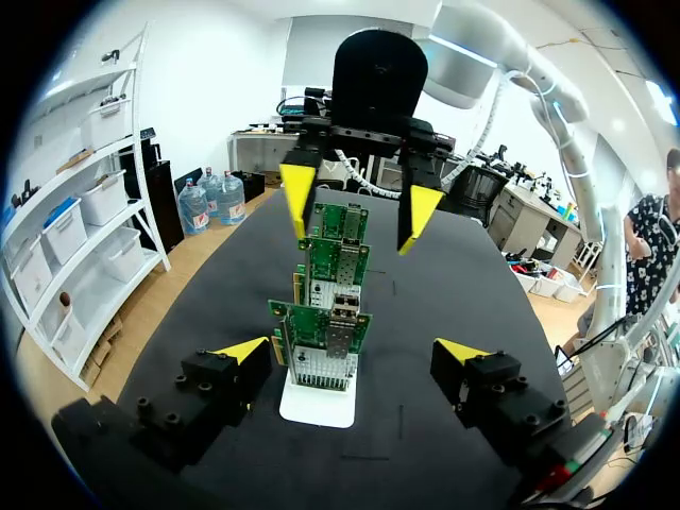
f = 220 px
Query: is the camera less than 0.4 metres away from pixel (296,423)
(Y/N)
Result: Y
Query: How far away from the viewer does pixel (230,177) sit in m? Number only.
Result: 1.6
Query: Can you tell how far pixel (171,299) is from the camera in m? Number only.
Result: 1.1
Query: Give me the difference in range between pixel (510,179) and pixel (445,327), the first being farther. In m, please. Number only.
Result: 1.3
Query: Work out how far pixel (225,193) is from the camera's viewpoint. In m, please. Number only.
Result: 1.6
Query: What's the length of the vector from pixel (230,177) to pixel (296,423) in m? Number only.
Result: 2.0
